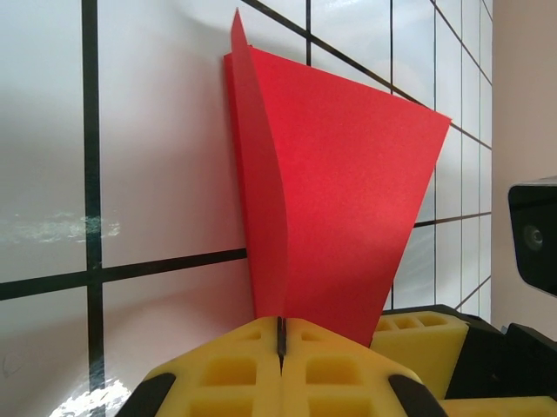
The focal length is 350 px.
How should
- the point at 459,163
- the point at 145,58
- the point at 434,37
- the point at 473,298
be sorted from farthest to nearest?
the point at 473,298 → the point at 459,163 → the point at 434,37 → the point at 145,58

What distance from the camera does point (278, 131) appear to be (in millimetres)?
109

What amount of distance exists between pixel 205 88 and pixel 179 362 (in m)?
0.090

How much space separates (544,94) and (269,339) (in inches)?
26.74

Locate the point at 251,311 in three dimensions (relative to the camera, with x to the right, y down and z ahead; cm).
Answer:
(-1.0, 4.0, 13.8)

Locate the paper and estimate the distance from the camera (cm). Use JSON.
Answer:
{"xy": [348, 199], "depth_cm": 12.1}

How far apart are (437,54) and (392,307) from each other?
239mm

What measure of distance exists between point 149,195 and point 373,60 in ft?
0.583

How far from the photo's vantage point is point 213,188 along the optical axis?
0.123m

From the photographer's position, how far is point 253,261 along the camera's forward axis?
13.1cm

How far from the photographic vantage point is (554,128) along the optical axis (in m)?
0.544

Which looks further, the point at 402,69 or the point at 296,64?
the point at 402,69

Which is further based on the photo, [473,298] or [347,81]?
[473,298]

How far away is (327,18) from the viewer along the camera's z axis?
178mm

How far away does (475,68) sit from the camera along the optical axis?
1.461 feet

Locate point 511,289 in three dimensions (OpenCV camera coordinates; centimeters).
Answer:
(39.8, 13.5, 57.8)

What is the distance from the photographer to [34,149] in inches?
3.22

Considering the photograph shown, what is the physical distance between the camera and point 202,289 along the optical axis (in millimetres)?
120
